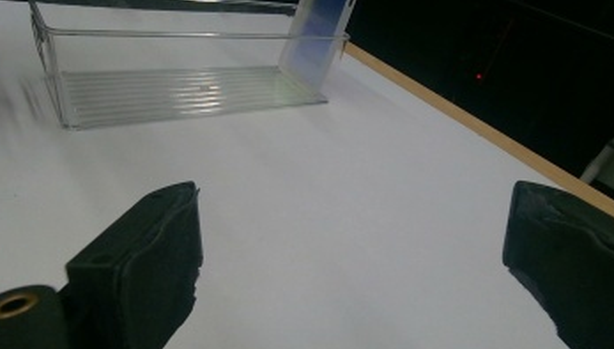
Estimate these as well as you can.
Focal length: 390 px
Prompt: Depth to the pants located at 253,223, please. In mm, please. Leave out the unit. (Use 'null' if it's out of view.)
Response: null

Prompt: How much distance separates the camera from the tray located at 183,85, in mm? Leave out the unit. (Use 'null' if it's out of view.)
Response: 369

